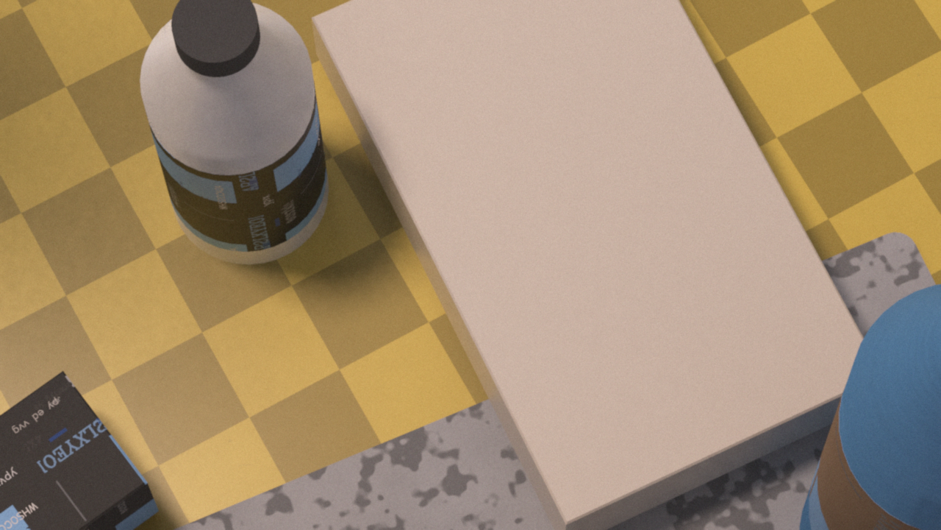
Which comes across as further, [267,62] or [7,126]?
[7,126]

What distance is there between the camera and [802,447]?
1.207m

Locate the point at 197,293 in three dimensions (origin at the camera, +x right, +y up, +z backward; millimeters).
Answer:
(-107, -11, -1232)

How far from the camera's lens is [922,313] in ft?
3.265

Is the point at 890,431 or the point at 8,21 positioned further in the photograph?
the point at 8,21

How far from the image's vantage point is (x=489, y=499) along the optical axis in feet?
3.940

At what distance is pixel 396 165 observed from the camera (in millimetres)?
1206

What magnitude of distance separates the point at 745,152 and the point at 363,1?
0.526ft

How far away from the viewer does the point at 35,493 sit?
3.807ft

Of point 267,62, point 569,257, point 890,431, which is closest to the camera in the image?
point 890,431

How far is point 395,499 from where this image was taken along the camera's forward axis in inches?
47.30

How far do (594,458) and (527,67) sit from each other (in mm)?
159

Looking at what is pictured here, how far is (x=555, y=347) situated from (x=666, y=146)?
91 mm

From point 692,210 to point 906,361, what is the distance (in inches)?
8.76

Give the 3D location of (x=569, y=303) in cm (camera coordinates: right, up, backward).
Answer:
(3.7, -1.5, -118.7)

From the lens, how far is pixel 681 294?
3.896ft

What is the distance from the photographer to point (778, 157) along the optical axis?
124.8 centimetres
